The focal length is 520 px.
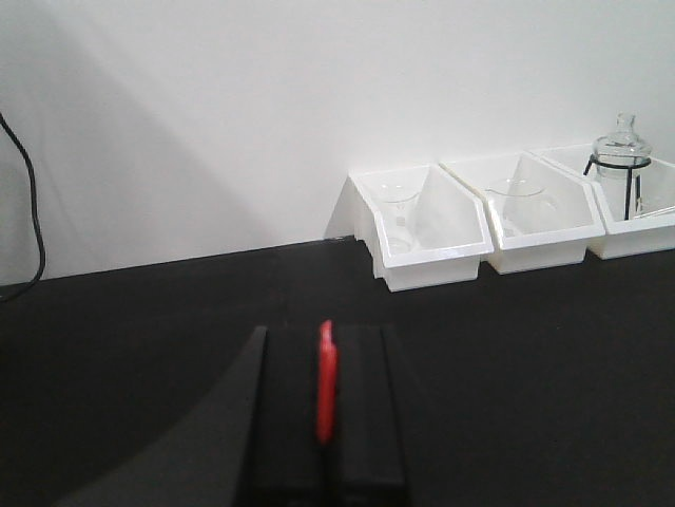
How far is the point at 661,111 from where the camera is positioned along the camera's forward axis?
3.057 ft

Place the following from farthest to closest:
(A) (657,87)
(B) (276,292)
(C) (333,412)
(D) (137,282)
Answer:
1. (A) (657,87)
2. (D) (137,282)
3. (B) (276,292)
4. (C) (333,412)

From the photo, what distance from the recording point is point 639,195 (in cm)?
83.8

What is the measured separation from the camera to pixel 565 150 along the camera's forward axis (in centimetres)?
91.6

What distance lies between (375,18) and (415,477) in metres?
0.80

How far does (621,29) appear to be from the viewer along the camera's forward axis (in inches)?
33.84

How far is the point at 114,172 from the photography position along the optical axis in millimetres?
813

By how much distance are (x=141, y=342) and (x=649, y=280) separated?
26.78 inches

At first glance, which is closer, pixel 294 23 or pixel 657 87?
pixel 294 23

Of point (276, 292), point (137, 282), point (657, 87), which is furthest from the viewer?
point (657, 87)

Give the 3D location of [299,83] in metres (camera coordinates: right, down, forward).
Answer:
(-0.040, -0.226, 0.808)

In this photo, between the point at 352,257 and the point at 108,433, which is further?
the point at 352,257

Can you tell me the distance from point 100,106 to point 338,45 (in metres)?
0.36

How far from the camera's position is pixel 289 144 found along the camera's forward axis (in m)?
0.84

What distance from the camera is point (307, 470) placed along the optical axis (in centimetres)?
7.7

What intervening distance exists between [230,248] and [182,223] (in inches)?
3.55

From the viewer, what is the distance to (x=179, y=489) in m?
0.06

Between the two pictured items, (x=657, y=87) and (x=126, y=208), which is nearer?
(x=126, y=208)

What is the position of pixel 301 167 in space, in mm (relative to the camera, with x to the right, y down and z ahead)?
(-40, -103, 860)

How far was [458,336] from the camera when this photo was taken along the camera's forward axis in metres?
0.63

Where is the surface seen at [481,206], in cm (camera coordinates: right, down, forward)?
(21.7, -3.2, 72.4)

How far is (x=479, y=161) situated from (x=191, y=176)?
48.5cm

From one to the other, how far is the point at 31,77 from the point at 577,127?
2.870 ft
